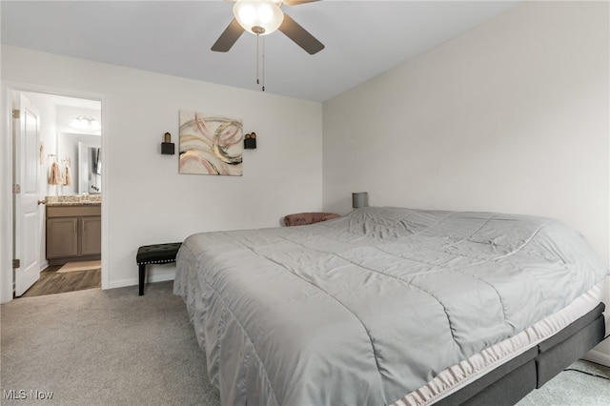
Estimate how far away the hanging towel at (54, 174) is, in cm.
434.0
